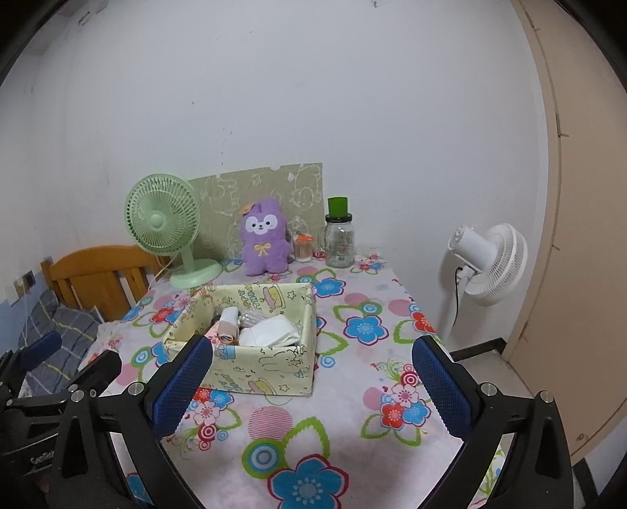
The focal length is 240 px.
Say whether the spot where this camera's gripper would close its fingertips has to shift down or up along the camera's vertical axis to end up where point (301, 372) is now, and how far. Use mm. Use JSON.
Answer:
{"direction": "down", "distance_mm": 89}

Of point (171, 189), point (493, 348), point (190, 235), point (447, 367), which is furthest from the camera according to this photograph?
point (493, 348)

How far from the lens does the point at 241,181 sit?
0.68 m

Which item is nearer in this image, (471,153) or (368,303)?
(368,303)

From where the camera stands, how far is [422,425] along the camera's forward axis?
0.750 ft

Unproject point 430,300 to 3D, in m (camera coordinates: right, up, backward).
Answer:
(0.481, -0.130, -0.889)

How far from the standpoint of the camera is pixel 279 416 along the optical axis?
266 millimetres

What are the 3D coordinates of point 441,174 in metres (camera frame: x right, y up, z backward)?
(0.437, 0.317, -0.688)

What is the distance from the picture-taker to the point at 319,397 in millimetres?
292

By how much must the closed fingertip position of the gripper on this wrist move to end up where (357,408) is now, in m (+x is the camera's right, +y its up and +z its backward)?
(0.057, -0.145, -0.140)

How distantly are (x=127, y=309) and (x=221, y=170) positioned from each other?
735 millimetres

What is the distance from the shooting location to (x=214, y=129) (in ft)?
1.97

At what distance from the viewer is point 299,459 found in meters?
0.21

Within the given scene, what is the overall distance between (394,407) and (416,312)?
0.745ft

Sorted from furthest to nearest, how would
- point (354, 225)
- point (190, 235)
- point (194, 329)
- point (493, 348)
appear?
1. point (493, 348)
2. point (354, 225)
3. point (190, 235)
4. point (194, 329)

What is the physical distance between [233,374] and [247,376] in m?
0.02

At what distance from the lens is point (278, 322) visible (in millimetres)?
330

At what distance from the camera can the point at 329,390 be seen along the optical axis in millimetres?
303

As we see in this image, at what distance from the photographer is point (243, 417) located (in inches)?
10.36

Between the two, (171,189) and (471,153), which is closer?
(171,189)

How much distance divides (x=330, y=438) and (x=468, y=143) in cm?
92.9

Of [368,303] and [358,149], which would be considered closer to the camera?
[368,303]

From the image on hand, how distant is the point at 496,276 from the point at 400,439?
582 millimetres

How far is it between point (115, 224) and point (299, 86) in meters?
0.81

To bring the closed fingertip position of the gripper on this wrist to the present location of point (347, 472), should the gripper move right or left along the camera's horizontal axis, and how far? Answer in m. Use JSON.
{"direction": "right", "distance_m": 0.038}

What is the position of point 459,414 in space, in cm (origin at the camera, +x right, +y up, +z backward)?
(5.0, -5.0, -5.9)

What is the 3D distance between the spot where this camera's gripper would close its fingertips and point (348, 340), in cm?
28.6
